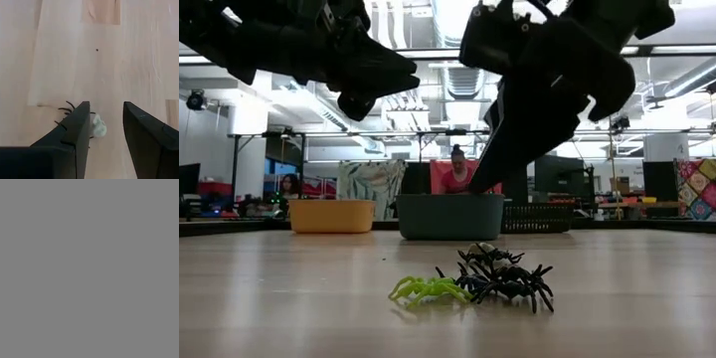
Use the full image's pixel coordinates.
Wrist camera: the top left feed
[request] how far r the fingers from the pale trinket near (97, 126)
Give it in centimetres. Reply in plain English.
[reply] The distance separating the pale trinket near (97, 126) from the fingertips is 5.1 centimetres.
